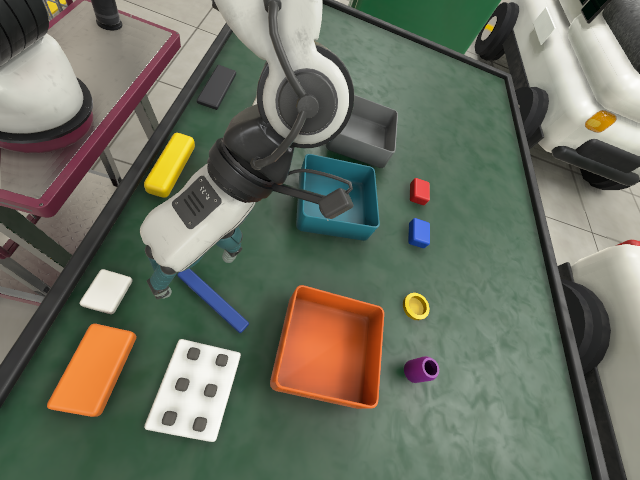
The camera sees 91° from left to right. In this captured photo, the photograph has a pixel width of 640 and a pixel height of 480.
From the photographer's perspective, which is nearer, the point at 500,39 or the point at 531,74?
the point at 531,74

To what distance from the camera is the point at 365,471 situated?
0.392 m

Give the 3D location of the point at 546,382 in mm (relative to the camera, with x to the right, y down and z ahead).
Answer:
(373, 235, 521)

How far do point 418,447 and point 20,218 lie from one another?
0.784 m

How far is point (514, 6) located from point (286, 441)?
368.1 cm

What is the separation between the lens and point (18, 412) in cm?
33.1

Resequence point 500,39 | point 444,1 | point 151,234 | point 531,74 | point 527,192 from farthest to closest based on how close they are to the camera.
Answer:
point 500,39 → point 531,74 → point 444,1 → point 527,192 → point 151,234

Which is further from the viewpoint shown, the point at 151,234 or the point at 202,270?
the point at 202,270

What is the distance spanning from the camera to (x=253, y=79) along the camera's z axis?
669 mm

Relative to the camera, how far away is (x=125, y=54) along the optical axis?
2.157ft

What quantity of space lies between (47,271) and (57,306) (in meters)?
0.922

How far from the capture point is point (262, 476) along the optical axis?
0.361 metres

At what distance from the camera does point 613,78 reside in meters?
1.742

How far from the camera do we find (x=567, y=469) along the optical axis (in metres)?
0.463

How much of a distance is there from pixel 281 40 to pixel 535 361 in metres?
0.610

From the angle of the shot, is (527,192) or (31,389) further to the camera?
(527,192)

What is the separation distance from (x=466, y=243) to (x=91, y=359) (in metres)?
0.615

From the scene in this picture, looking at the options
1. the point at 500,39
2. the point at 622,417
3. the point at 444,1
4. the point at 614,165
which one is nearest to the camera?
the point at 622,417

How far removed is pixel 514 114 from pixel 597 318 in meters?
0.978

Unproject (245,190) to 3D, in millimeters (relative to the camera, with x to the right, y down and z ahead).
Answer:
(-63, -42, 269)

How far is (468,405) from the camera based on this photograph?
18.38 inches

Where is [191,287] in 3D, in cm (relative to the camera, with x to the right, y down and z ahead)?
(-17.4, 6.4, 42.9)

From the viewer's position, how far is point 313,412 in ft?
1.333
